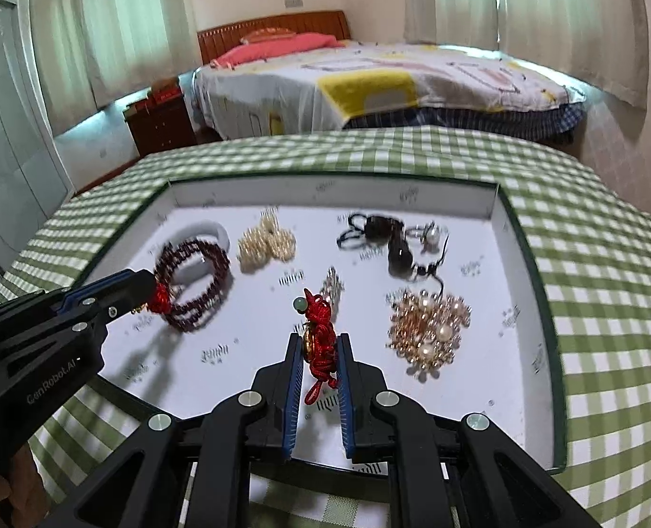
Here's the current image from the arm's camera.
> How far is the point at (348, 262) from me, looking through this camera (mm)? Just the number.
204
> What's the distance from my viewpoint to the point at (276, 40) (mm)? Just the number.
1625
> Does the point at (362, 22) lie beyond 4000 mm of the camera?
Nope
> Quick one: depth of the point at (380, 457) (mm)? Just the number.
62
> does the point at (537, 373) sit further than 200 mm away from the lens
Nope
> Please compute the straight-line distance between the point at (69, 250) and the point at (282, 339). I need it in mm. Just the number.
351
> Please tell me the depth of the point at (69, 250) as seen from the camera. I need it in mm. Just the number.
285
